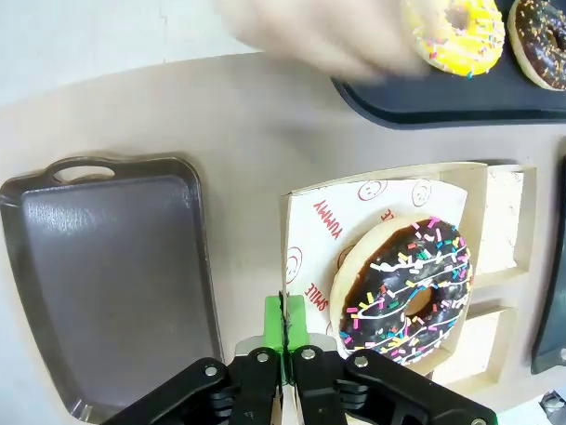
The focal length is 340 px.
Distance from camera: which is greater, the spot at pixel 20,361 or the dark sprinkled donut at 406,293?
spot at pixel 20,361
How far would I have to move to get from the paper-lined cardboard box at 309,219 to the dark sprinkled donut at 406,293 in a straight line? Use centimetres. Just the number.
6.3
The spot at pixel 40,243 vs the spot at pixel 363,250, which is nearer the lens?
spot at pixel 363,250
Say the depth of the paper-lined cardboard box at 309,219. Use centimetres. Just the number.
14.3
